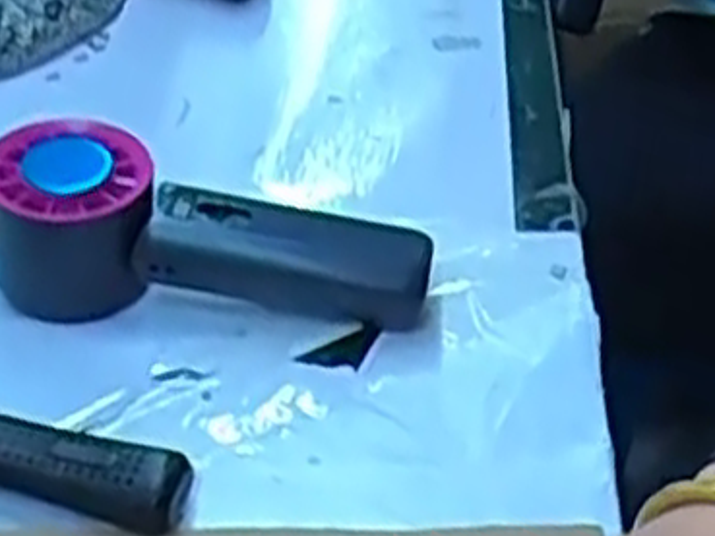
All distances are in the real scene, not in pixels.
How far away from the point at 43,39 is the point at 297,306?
21.5cm

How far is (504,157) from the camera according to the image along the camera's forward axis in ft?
1.98

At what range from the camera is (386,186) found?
0.59 meters

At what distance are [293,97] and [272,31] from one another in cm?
6.2

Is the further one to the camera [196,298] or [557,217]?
[557,217]

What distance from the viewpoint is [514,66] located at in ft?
2.17

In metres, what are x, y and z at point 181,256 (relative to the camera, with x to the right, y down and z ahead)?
(-0.062, -0.004, 0.513)

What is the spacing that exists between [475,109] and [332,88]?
0.214 ft

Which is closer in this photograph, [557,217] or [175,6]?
[557,217]

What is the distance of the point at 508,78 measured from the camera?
0.65 meters

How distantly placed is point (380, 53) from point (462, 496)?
0.28 m

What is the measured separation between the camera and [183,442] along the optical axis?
1.563ft

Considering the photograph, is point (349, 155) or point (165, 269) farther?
point (349, 155)

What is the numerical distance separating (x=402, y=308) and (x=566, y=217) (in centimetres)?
9.7

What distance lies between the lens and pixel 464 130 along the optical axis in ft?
2.05

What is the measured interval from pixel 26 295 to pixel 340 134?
0.528 feet

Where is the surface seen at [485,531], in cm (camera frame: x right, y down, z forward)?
(4.0, 8.2, 44.6)

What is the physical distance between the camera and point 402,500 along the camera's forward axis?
1.496 feet

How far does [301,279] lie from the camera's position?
1.693 feet

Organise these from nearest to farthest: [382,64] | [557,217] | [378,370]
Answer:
[378,370] → [557,217] → [382,64]

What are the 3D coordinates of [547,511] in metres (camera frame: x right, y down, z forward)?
(0.060, 0.077, 0.448)

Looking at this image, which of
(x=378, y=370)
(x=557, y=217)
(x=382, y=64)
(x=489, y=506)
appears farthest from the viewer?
(x=382, y=64)

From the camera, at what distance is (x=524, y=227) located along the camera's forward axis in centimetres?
56.8
